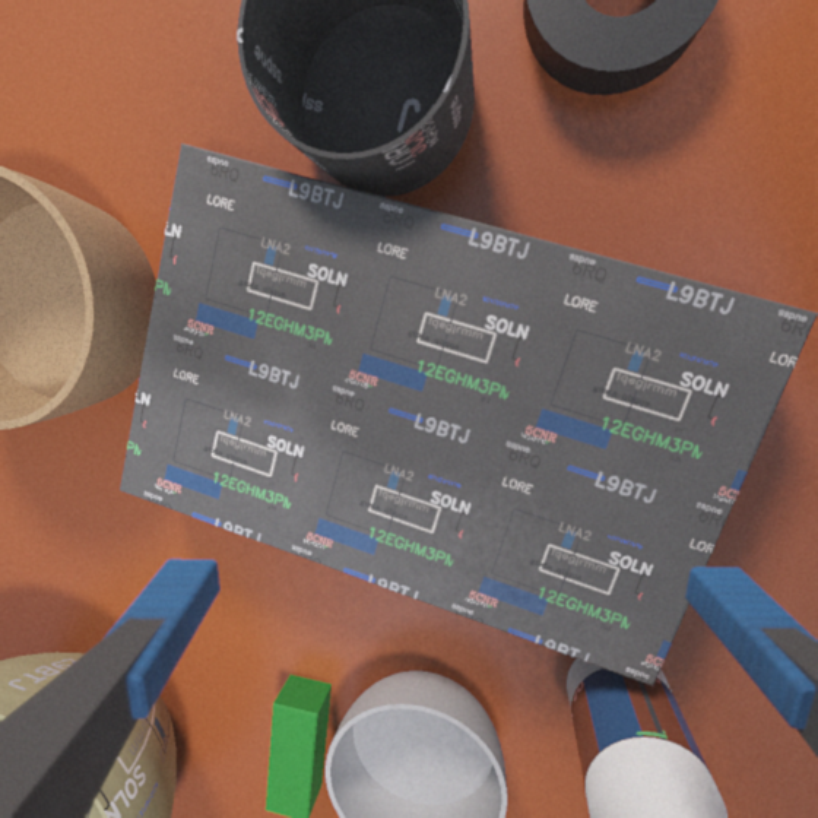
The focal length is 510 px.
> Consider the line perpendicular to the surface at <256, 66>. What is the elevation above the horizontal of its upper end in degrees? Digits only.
1
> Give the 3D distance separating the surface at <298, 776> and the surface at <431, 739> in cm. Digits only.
6.4
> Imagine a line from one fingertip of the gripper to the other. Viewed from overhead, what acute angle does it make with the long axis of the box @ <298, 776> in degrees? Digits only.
84
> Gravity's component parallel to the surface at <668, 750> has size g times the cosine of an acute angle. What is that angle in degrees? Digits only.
0
